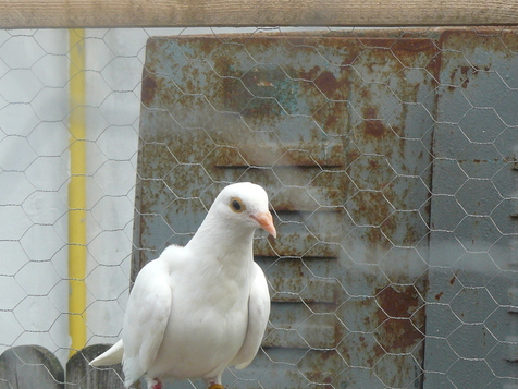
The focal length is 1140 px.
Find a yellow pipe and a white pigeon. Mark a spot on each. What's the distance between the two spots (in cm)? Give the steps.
Yellow pipe: pixel (77, 193), depth ≈ 216.7 cm
White pigeon: pixel (200, 306), depth ≈ 121.6 cm
Difference across the image ≈ 33.2 cm
Depth difference = 216.7 − 121.6 = 95.1 cm
Straight-line distance = √(difference across the image² + depth difference²) = √(33.2² + 95.1²) = 100.7 cm
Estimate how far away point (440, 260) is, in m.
1.46
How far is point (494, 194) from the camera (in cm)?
145.6
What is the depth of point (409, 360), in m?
1.48
